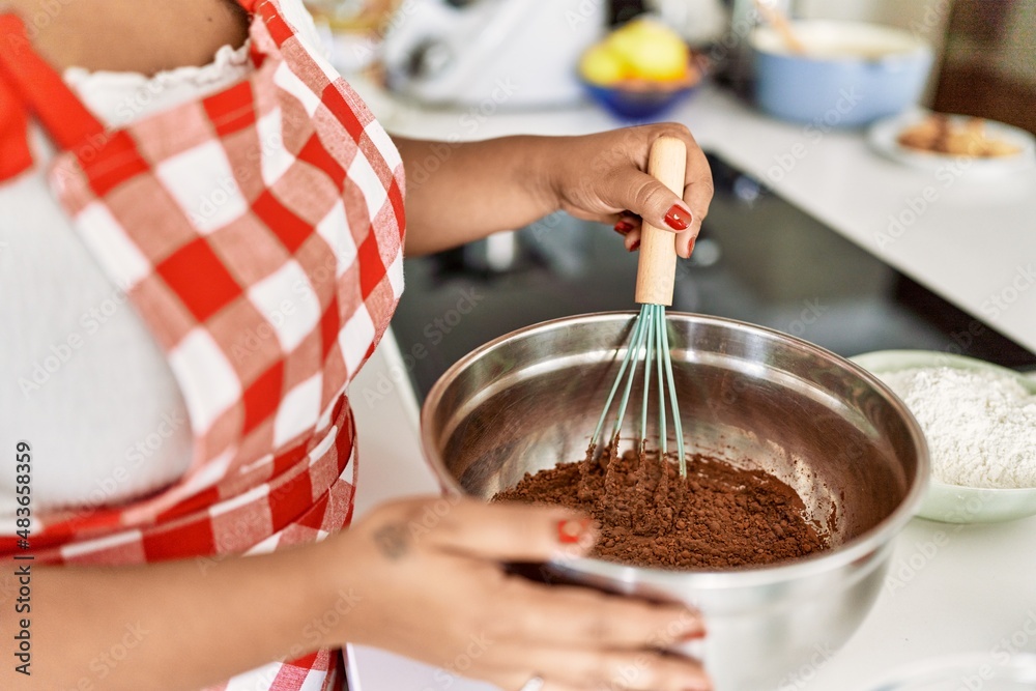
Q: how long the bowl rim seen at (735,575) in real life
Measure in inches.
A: Approx. 9.8 in
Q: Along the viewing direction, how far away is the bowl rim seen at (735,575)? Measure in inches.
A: Approx. 25.8 in
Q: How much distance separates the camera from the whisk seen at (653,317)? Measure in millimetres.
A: Approx. 835 mm
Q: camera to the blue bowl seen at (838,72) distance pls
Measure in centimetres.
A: Approx. 148.6 cm
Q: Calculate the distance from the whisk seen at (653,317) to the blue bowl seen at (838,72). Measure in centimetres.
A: Approx. 76.4 cm
